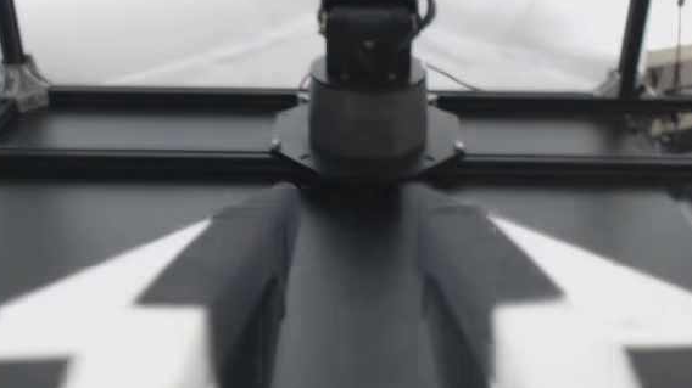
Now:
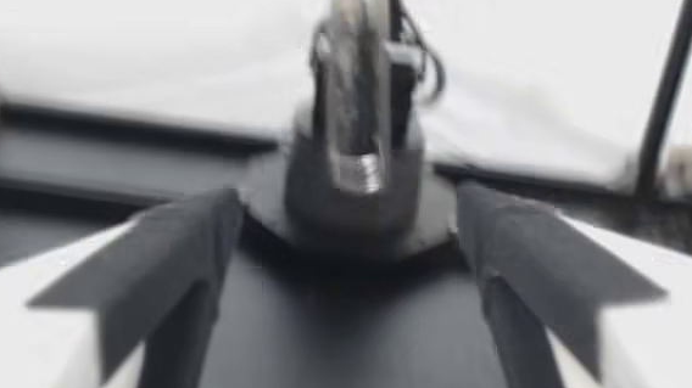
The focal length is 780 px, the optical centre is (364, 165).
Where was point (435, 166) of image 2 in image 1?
[439, 94]
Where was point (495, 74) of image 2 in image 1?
[484, 6]
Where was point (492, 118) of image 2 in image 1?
[487, 46]
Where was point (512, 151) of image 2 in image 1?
[507, 74]
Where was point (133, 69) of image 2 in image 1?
[157, 43]
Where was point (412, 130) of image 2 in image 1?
[413, 65]
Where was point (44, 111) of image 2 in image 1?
[87, 89]
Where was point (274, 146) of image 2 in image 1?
[294, 95]
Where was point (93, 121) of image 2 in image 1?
[131, 93]
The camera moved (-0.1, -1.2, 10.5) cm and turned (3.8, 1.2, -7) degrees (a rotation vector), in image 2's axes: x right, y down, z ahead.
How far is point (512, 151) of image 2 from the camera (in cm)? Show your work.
Same point in image 1: (507, 74)
Lens distortion: small
Corrected for the turn = (507, 74) rotated by (-3.8, -1.2, 7) degrees = (496, 143)
Shift in x = 496 − 512 = -16 px
Pixels from centre = 496 − 364 = 132 px
Depth = (focal length × move right − pixels from centre × move ahead) ÷ shift = (780 × (-0.1) − 132 × 10.5) ÷ (-16) = (-78 − 1386) ÷ (-16) = -1464 ÷ (-16) = 91.5 cm
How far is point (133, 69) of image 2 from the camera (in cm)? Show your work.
Same point in image 1: (157, 43)
Lens distortion: small
Corrected for the turn = (157, 43) rotated by (-3.8, -1.2, 7) degrees = (155, 70)
Shift in x = 155 − 133 = 22 px
Pixels from centre = 155 − 364 = -209 px
Depth = (focal length × move right − pixels from centre × move ahead) ÷ shift = (780 × (-0.1) − (-209) × 10.5) ÷ 22 = (-78 − (-2194.5)) ÷ 22 = 2116.5 ÷ 22 = 96.2 cm
